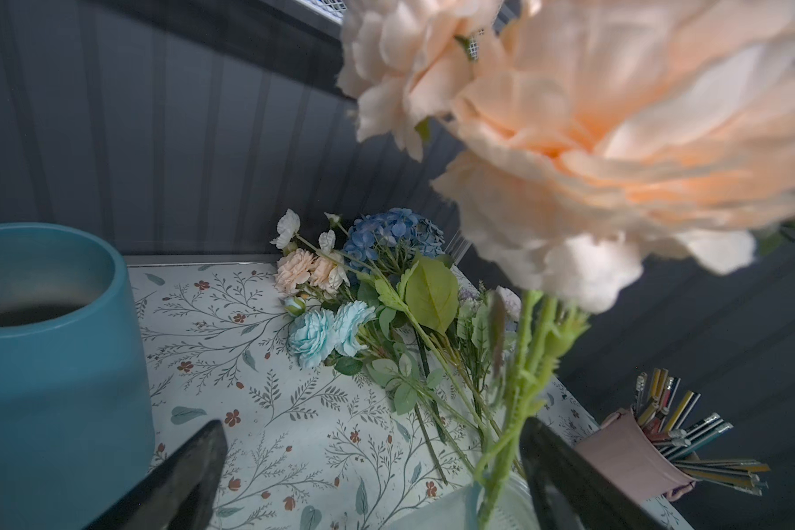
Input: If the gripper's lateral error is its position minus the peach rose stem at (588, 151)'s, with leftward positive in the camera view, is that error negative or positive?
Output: positive
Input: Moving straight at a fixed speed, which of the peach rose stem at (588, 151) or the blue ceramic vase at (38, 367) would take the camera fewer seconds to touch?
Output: the peach rose stem
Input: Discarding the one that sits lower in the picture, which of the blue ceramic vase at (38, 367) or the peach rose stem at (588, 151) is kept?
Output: the peach rose stem
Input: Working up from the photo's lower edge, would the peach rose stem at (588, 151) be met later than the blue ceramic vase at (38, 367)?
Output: yes
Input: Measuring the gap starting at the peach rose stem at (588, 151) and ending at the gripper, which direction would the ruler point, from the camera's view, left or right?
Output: left
